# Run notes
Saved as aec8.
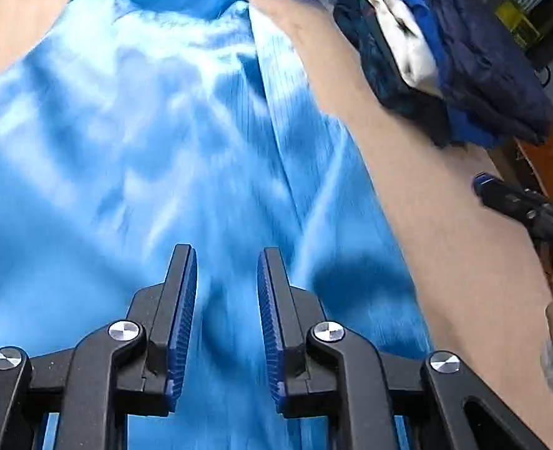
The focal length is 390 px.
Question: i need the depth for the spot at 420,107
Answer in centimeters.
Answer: 48.2 cm

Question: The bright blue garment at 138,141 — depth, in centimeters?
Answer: 24.2 cm

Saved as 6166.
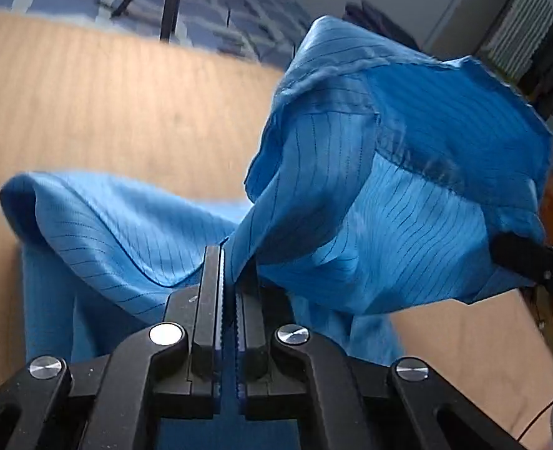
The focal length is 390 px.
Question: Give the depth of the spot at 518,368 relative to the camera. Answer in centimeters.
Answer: 48.0 cm

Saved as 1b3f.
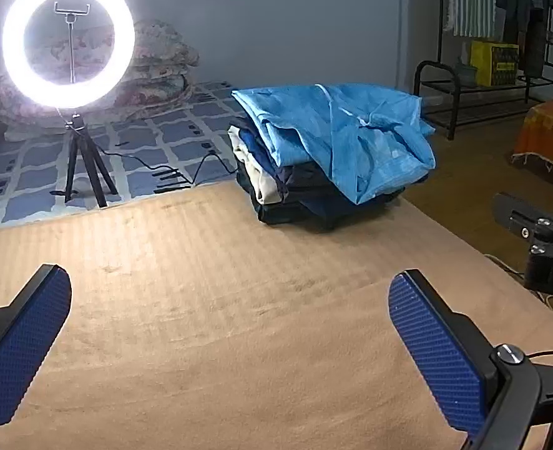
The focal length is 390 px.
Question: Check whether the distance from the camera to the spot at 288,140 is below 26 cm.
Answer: No

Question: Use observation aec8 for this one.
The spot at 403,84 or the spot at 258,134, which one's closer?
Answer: The spot at 258,134

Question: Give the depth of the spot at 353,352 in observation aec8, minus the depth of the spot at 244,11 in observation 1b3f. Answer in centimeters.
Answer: -159.0 cm

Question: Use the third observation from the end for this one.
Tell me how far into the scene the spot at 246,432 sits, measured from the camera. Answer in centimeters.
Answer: 19.9 cm

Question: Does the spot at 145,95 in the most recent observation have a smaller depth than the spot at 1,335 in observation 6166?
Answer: No

